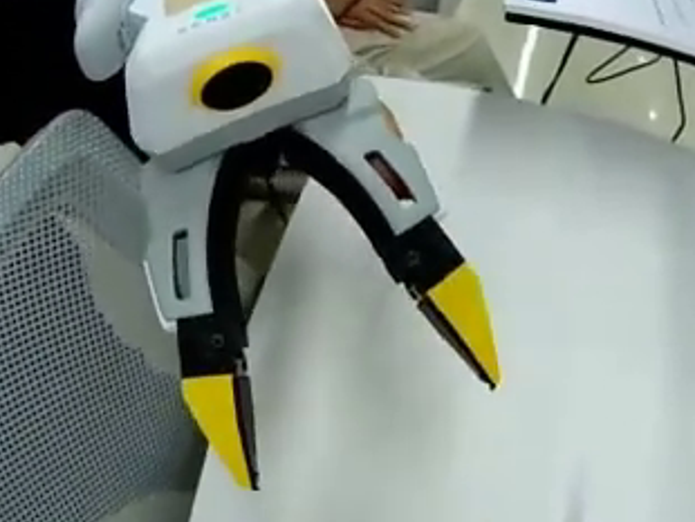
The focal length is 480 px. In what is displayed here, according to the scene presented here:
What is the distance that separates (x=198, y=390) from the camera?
168 millimetres

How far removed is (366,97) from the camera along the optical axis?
0.18 m

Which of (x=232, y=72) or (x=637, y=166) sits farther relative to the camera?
(x=637, y=166)

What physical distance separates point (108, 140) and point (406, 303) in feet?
0.68

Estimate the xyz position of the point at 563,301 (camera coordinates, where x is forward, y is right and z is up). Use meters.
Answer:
(0.289, 0.142, -0.023)

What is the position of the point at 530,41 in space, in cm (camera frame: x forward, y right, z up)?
(176.3, 71.5, 97.0)

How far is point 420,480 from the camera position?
0.789 ft

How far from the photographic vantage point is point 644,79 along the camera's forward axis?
5.163ft

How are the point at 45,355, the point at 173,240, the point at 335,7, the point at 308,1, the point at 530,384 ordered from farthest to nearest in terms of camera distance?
the point at 335,7 → the point at 530,384 → the point at 45,355 → the point at 173,240 → the point at 308,1

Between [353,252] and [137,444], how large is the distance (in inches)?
7.52

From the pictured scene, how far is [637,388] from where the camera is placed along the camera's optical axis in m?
0.25

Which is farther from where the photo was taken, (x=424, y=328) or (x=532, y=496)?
(x=424, y=328)

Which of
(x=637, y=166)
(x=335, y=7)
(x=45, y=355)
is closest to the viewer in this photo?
(x=45, y=355)

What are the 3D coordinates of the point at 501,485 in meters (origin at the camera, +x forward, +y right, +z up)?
(0.233, 0.084, -0.124)

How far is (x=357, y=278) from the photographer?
31.5 cm

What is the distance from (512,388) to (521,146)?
207mm

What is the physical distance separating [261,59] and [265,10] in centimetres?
1.6

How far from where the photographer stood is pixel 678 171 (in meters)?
0.35

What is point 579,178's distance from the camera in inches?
13.61

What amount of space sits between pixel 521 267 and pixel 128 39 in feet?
0.88

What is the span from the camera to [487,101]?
15.80 inches

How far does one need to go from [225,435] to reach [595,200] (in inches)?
12.26

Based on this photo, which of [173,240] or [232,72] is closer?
[232,72]
